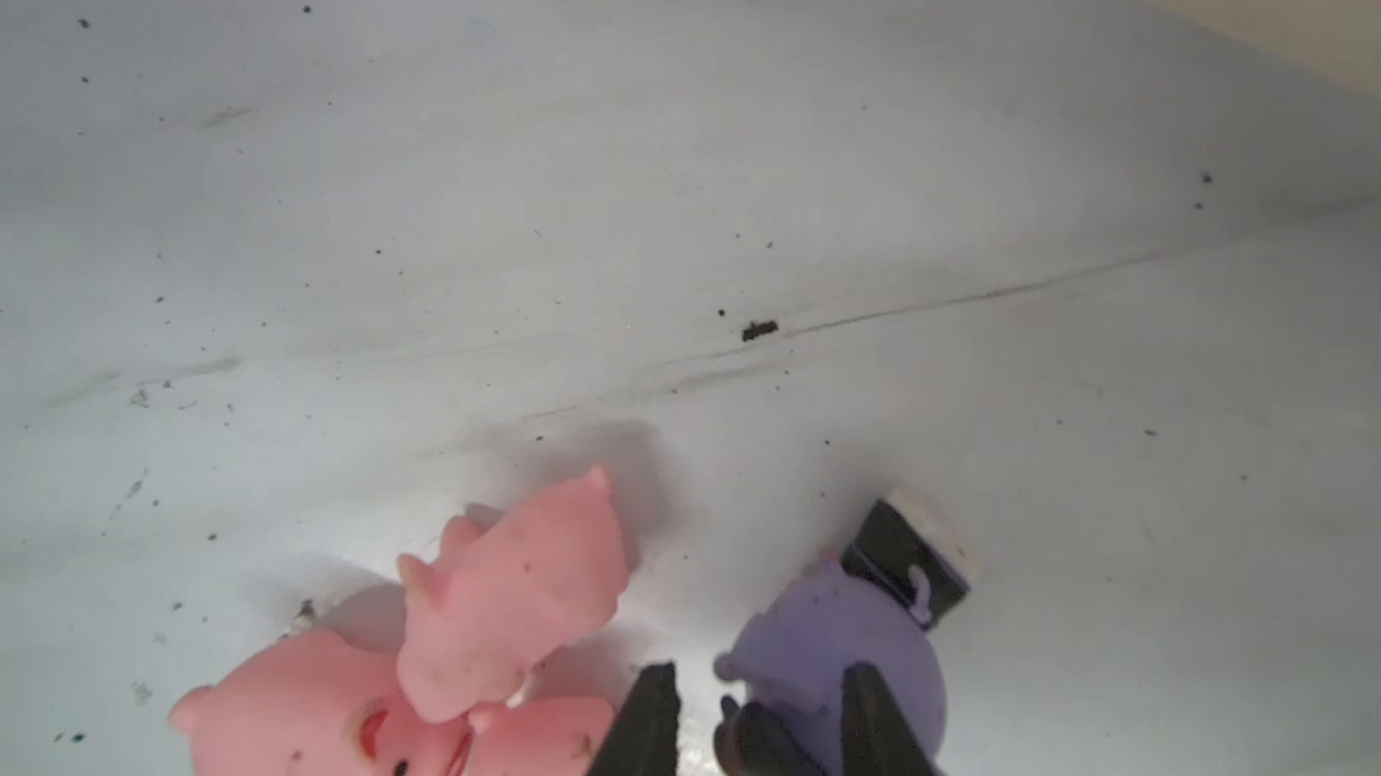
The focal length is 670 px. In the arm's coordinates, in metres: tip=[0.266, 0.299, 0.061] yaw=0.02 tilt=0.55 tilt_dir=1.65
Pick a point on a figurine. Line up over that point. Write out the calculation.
Figurine: pixel (522, 586)
Spot straight below the gripper: (748, 661)
Gap right in the image ≈ -0.040 m
Gap up in the image ≈ 0.007 m
Image right, in the arm's axes = (cos(yaw), sin(yaw)) = (cos(0.02), sin(0.02)) = (1.000, 0.020)
Image up, in the arm's axes = (-sin(yaw), cos(yaw)) = (-0.020, 1.000)
Move = gap right × image right + gap up × image up = -0.040 × (1.000, 0.020) + 0.007 × (-0.020, 1.000) = (-0.040, 0.006) m
Goal = tip + move = (0.266, 0.299) + (-0.040, 0.006) = (0.226, 0.305) m
Length of the move = √((-0.040)² + 0.006²) = 0.040 m
Already lined up (within 0.02 m)? 0.040 ≥ 0.02, so no
